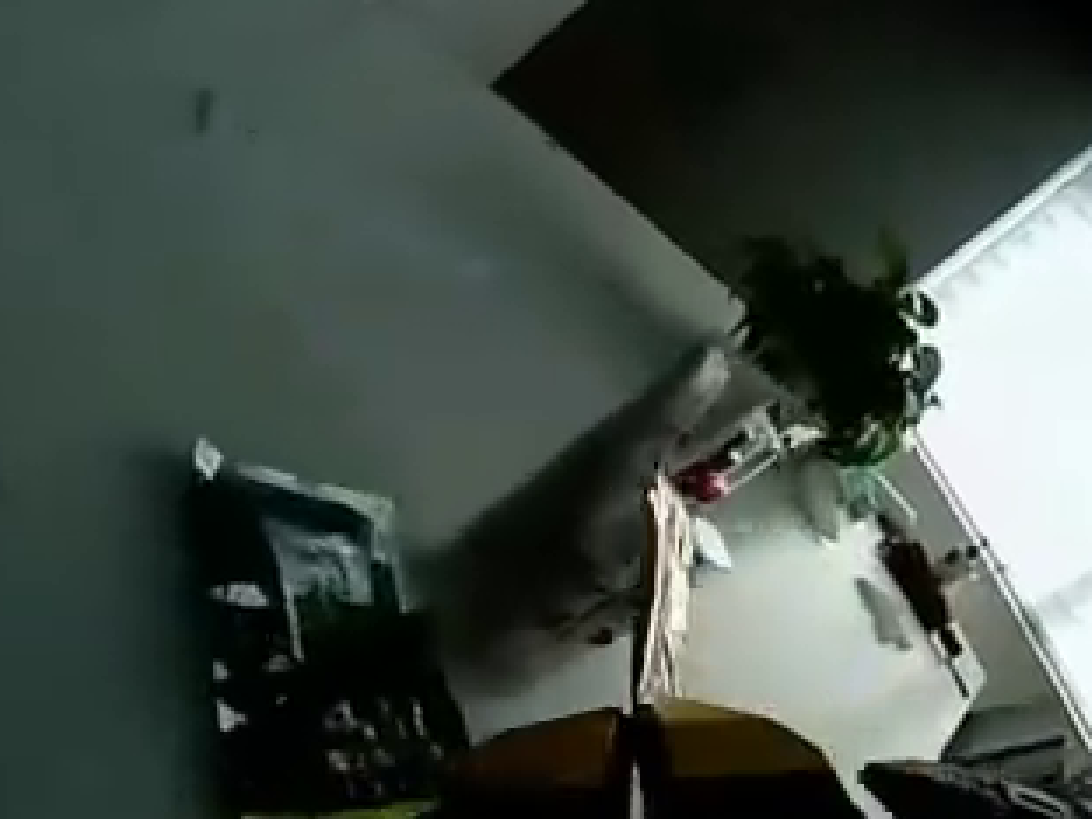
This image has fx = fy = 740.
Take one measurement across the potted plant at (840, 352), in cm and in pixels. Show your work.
Physical size ≈ 31.3 cm
Edge pixels: (840, 260), (840, 463)
Apparent size = 463 − 260 = 203 px
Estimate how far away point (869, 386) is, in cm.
102.1
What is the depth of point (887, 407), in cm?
102.4
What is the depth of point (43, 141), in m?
0.273
